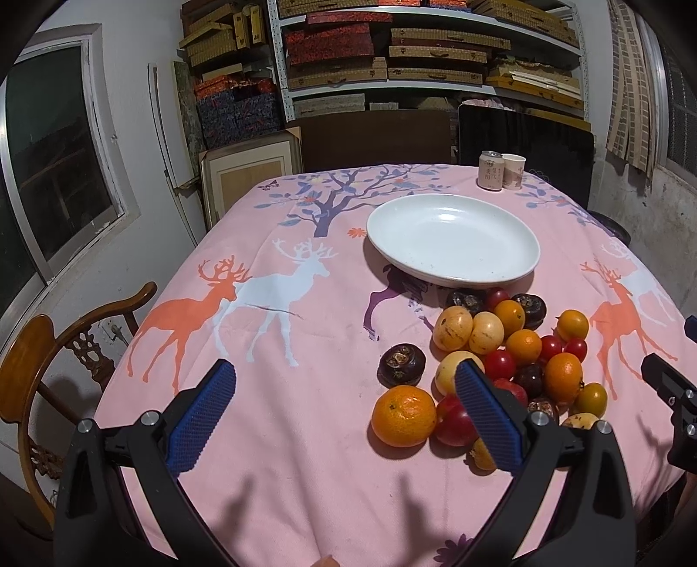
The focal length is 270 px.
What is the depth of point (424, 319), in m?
0.276
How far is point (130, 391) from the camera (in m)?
0.208
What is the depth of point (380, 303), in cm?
29.8
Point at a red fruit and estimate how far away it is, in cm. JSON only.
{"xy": [499, 365], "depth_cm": 19.2}
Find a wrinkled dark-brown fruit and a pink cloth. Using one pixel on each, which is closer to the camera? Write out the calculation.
Wrinkled dark-brown fruit: at (403, 365), depth: about 21.2 cm
Pink cloth: at (289, 481), depth: about 15.6 cm
Compare the depths: 15.6 < 21.2
Closer to the camera: pink cloth
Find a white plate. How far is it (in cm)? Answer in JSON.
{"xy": [451, 240], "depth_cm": 37.5}
